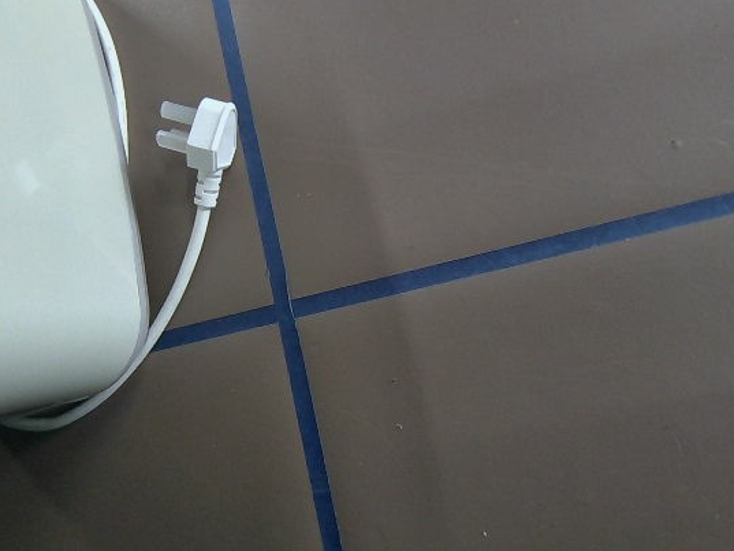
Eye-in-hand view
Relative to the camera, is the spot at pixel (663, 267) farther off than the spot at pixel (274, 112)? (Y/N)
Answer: N
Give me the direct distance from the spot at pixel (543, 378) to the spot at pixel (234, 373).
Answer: 16.0 centimetres
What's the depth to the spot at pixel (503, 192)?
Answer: 31.0 centimetres
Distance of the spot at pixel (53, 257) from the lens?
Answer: 27.8 centimetres
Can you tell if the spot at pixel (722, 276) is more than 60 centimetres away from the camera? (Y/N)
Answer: N
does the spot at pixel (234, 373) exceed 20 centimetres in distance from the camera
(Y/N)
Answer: Y
